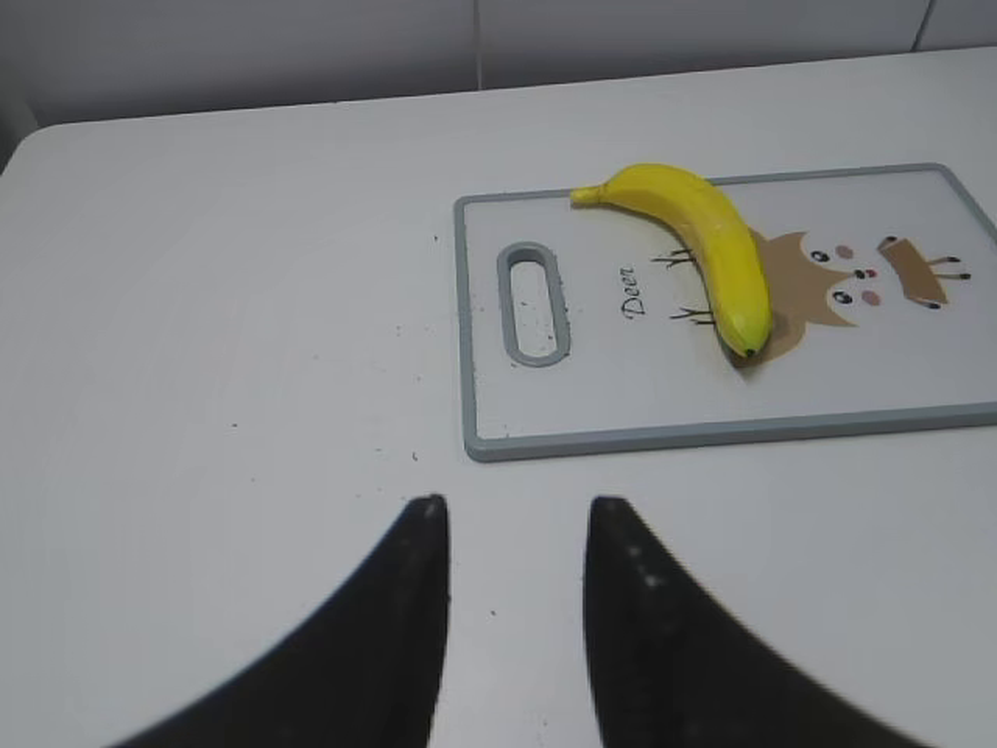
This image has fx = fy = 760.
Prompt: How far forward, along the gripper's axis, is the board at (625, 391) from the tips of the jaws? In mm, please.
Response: 295mm along the approach axis.

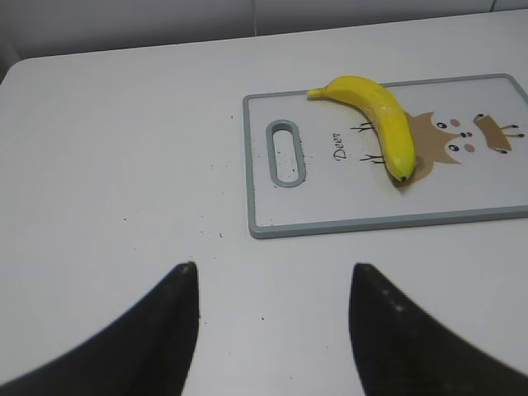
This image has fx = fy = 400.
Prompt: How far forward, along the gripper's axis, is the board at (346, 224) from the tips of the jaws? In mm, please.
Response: 262mm along the approach axis.

